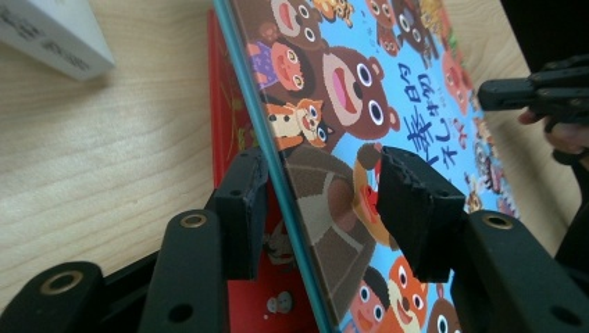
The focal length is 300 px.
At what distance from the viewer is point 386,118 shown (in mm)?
164

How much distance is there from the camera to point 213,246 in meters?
0.062

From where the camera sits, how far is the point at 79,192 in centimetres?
11.8

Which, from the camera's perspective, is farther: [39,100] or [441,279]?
[39,100]

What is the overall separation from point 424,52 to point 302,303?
197 mm

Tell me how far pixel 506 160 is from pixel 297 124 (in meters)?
0.317

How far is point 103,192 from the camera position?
0.401ft

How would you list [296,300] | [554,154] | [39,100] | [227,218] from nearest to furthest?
[227,218]
[39,100]
[296,300]
[554,154]

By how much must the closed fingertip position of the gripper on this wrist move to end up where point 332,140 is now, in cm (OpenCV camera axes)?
(0.5, -1.2, 0.5)

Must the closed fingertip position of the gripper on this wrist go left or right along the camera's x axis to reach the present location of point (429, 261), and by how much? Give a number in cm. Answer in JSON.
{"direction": "right", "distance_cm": 2.6}

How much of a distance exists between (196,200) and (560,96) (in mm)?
295

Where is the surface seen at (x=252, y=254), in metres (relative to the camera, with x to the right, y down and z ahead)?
(-0.011, 0.023, 0.078)

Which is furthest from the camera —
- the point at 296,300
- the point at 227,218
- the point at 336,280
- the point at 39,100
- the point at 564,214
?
the point at 564,214

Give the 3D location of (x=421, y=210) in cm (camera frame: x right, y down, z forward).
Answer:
(3.3, 1.1, 7.8)

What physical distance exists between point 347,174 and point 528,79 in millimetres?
264

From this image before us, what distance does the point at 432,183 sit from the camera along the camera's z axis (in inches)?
3.12

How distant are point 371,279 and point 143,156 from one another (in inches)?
4.23

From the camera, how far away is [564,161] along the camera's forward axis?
1.017ft

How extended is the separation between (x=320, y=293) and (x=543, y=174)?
1.341ft

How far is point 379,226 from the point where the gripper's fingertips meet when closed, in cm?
3.6

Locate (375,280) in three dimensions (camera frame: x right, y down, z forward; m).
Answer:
(0.029, 0.041, 0.108)

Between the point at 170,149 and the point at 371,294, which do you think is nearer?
the point at 371,294

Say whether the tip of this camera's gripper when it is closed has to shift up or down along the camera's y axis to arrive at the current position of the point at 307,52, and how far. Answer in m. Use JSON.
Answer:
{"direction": "up", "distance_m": 0.049}

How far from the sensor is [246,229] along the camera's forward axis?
75mm

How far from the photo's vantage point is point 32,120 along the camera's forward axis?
115 millimetres

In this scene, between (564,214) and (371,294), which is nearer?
(371,294)

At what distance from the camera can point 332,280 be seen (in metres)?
0.093
